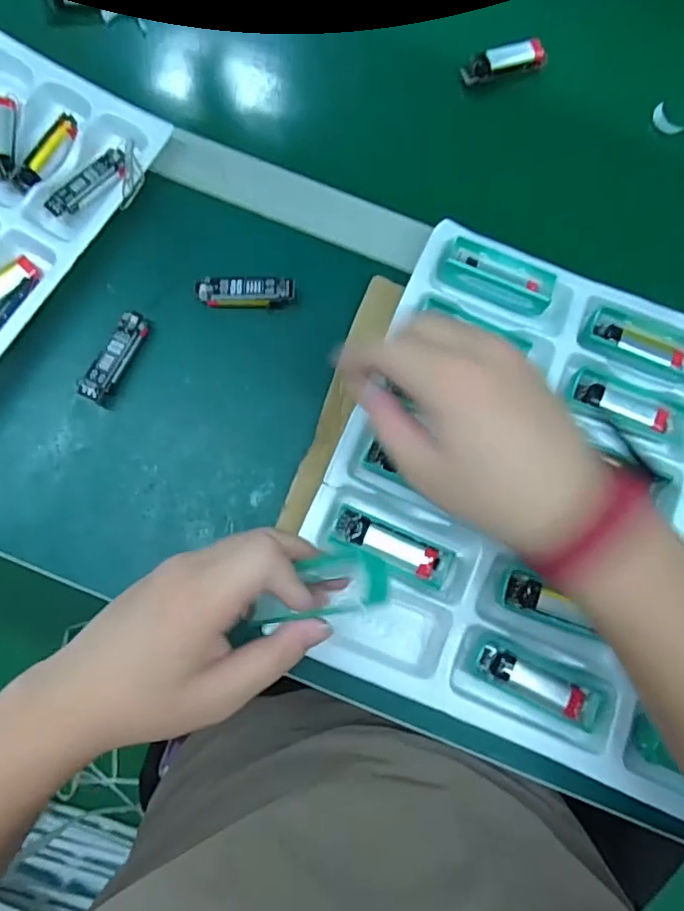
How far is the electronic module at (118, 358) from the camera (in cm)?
40.5
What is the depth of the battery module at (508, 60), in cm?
46.7
